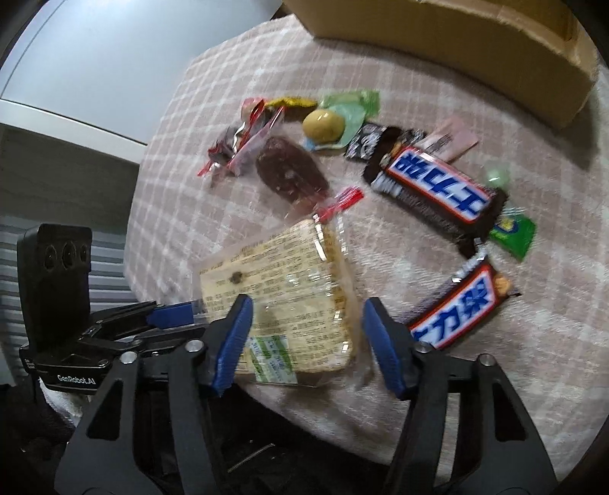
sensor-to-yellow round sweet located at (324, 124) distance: 142 mm
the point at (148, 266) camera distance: 272 mm
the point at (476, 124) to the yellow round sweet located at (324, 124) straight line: 102 mm
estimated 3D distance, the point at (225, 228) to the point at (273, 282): 97 mm
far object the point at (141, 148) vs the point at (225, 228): the point at (141, 148)
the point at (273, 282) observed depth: 120 mm
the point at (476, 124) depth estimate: 105 mm
